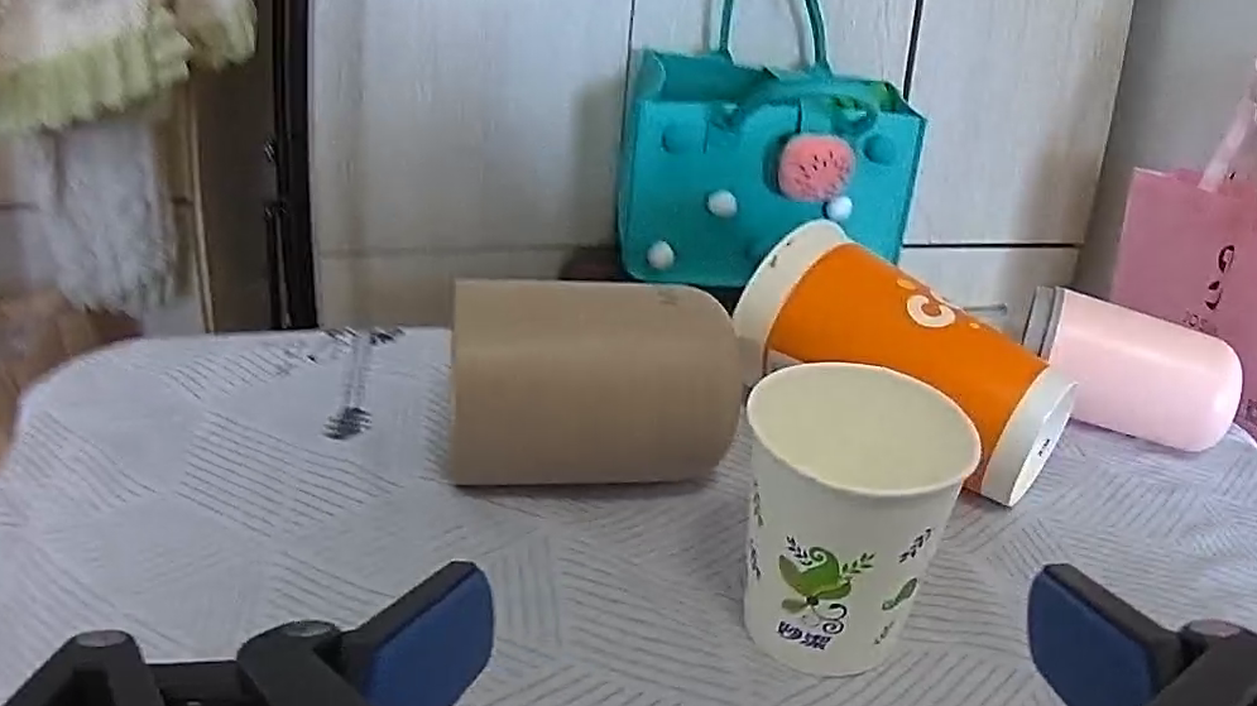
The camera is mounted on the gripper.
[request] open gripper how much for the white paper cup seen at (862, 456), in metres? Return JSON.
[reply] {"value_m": 0.06}
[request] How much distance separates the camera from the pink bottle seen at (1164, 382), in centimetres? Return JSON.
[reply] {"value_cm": 43}
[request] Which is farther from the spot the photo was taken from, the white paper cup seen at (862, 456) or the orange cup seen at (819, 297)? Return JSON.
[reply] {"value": "orange cup"}
